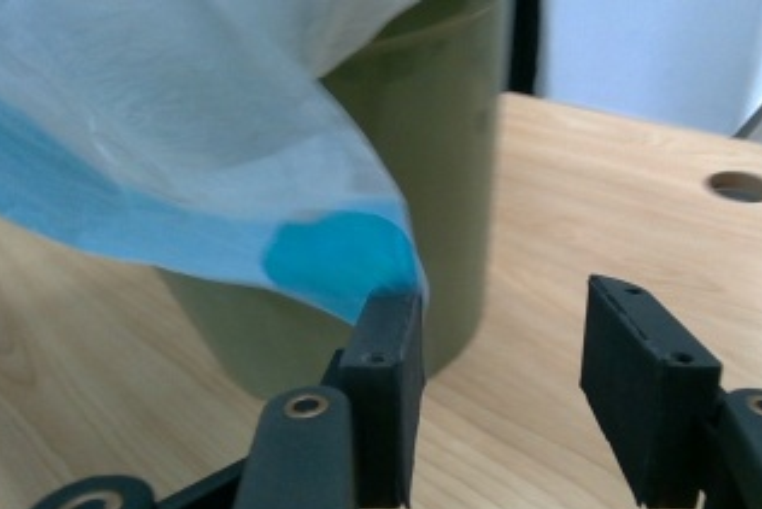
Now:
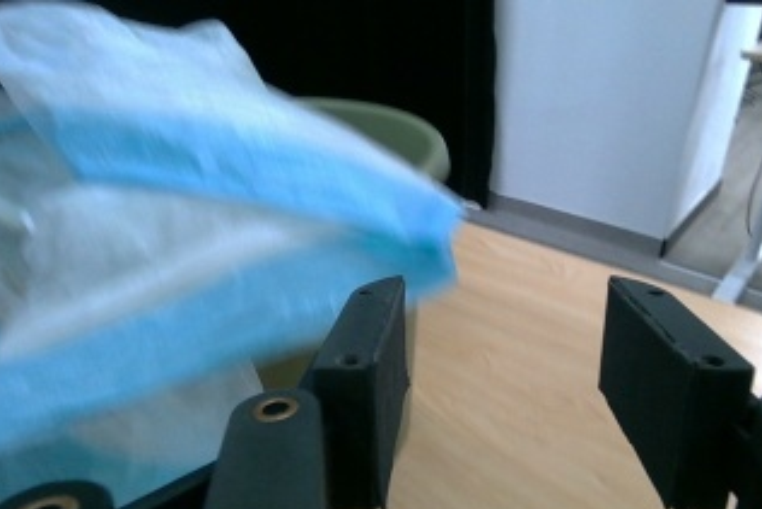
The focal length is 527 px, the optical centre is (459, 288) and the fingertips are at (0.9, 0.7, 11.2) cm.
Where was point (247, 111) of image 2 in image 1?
out of view
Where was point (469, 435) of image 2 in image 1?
[556, 310]
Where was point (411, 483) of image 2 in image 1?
[492, 362]
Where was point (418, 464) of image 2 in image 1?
[498, 342]
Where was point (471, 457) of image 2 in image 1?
[561, 333]
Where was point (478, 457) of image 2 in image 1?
[570, 333]
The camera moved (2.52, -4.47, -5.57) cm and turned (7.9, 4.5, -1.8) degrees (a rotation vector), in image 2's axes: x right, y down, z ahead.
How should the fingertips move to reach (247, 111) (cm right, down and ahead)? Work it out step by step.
In image 1: out of view, so can't triangulate
Estimated depth ≈ 16.5 cm
Right of the camera = (x − centre x) × depth ÷ focal length = (247 − 459) × 16.5 ÷ 527 = -6.6 cm
Down from the camera = (y − centre y) × depth ÷ focal length = (111 − 288) × 16.5 ÷ 527 = -5.5 cm
Offset = (right, down, depth) − fingertips = (-6.6, -5.5, 16.5) − (0.9, 0.7, 11.2) = (-7.5, -6.2, 5.3) cm
Between the fingers? no
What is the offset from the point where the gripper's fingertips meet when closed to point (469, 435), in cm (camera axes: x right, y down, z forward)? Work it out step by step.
In image 1: (556, 310)
Lens distortion: small
Without the rotation = (556, 310) rotated by (-7.9, -4.5, 1.8) degrees = (513, 385)
Disparity in y = 385 − 435 = -50 px
Pixels from centre = 385 − 288 = 97 px
Depth = (focal length × move down − pixels from centre × move ahead) ÷ disparity = (527 × (-4.47) − 97 × (-5.57)) ÷ (-50) = (-2355.69 − (-540.29)) ÷ (-50) = -1815.4 ÷ (-50) = 36.3 cm
Right of the camera = (x − centre x) × depth ÷ focal length = (469 − 459) × 36.3 ÷ 527 = 0.7 cm
Down from the camera = (y − centre y) × depth ÷ focal length = (435 − 288) × 36.3 ÷ 527 = 10.1 cm
Offset = (right, down, depth) − fingertips = (0.7, 10.1, 36.3) − (0.9, 0.7, 11.2) = (-0.2, 9.4, 25.1) cm
Between the fingers? no
